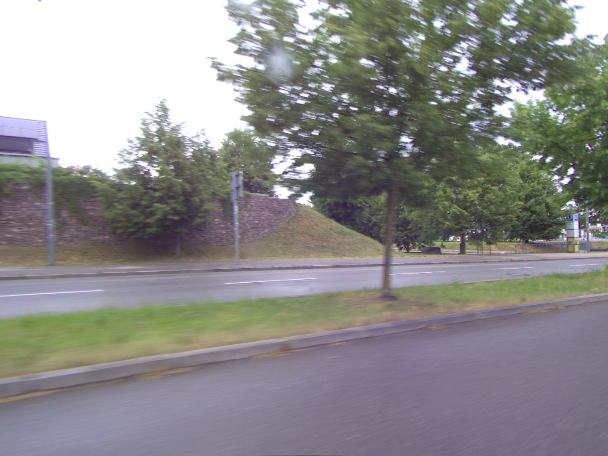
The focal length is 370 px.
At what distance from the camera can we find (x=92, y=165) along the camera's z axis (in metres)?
18.0

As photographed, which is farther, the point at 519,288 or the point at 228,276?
the point at 228,276

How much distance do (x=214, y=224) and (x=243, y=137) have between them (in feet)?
44.4

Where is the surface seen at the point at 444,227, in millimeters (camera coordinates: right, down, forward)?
(10096, -26, 26909)

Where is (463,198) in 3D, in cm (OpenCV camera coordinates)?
(1129, -202, 2632)

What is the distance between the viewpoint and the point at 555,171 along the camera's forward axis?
1251 cm

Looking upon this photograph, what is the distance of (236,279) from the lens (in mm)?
10964

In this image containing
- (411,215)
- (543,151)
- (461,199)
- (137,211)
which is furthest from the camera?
(411,215)

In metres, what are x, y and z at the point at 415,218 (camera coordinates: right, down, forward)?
(8.92, -0.75, 29.71)

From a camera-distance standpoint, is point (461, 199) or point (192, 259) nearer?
point (192, 259)

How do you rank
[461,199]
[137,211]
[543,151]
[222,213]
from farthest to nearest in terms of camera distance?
[461,199] → [222,213] → [137,211] → [543,151]

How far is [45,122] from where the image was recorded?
14.4 m

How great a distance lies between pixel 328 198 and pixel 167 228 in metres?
11.2

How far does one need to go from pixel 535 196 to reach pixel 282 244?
29626 millimetres

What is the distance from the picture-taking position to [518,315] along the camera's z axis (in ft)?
22.2

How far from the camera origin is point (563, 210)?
1467 inches

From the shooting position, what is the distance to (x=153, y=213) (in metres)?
15.8

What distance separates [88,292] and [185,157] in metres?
9.40

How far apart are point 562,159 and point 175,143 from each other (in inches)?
594

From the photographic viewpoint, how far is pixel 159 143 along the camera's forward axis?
16.6 m

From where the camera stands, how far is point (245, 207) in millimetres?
21328

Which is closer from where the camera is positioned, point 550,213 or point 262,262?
point 262,262

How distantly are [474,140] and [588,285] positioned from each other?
201 inches
